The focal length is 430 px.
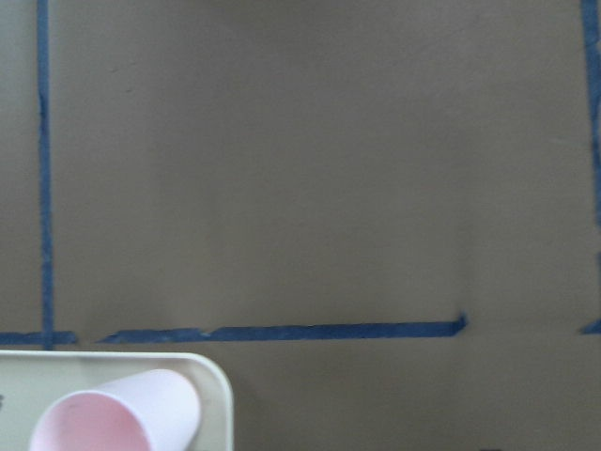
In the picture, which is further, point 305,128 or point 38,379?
point 38,379

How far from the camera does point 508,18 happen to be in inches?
11.49

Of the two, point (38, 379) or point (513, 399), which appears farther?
point (38, 379)

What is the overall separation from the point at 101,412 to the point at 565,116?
36.2 cm

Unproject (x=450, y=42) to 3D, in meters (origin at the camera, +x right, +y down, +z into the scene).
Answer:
(0.102, -0.124, 0.298)

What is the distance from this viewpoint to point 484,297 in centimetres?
28.6

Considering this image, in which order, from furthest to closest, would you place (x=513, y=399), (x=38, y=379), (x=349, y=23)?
(x=38, y=379) > (x=349, y=23) > (x=513, y=399)

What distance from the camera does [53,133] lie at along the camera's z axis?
0.347 meters

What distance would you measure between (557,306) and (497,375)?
0.192 feet

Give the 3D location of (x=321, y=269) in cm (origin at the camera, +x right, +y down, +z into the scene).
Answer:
(1.4, 3.2, 30.5)

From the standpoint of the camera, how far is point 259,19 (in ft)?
1.056

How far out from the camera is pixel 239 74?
1.058ft

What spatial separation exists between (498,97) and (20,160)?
1.202 feet

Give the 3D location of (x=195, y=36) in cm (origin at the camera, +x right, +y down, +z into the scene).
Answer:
(-8.1, -14.3, 33.0)

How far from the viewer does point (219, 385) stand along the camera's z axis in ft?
1.009

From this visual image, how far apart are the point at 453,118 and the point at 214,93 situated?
173 millimetres

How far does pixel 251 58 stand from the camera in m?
0.322

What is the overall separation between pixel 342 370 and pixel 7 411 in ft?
0.874

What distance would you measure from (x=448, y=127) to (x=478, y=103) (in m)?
0.025

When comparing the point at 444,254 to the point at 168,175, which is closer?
the point at 444,254

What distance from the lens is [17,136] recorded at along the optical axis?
35.3cm

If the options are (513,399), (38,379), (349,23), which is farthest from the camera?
(38,379)

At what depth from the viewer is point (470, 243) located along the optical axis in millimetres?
289
